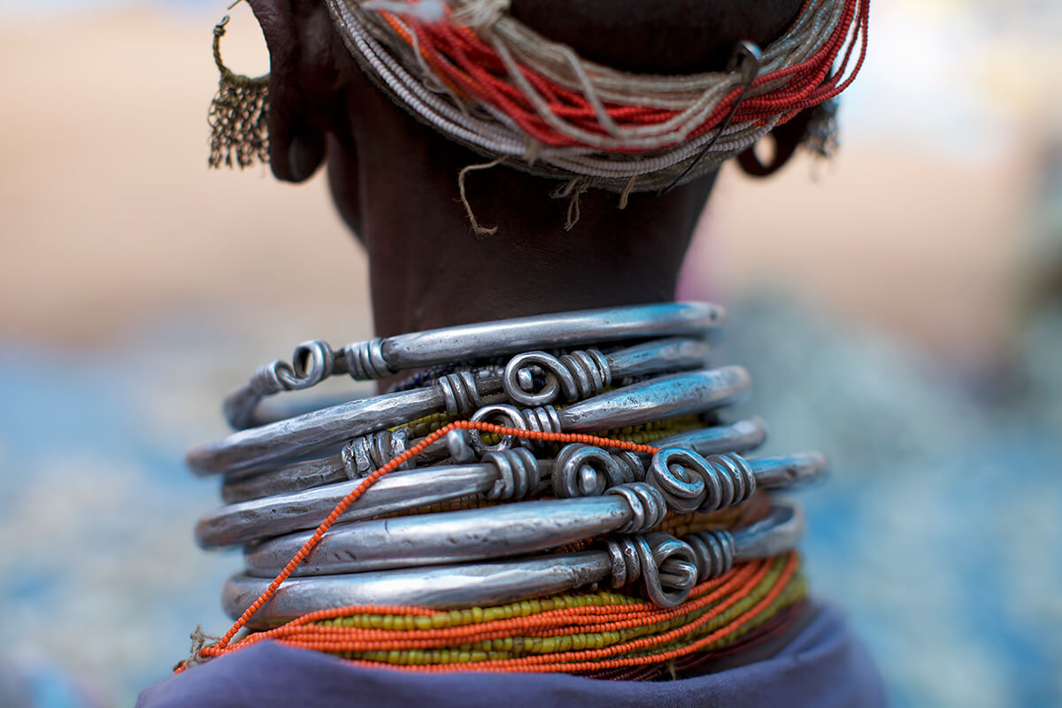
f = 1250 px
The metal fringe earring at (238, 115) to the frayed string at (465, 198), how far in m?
0.108 m.

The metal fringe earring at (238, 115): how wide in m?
0.022 m.

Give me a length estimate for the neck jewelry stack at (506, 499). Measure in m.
0.190 m.

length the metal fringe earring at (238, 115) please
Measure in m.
0.055 m.

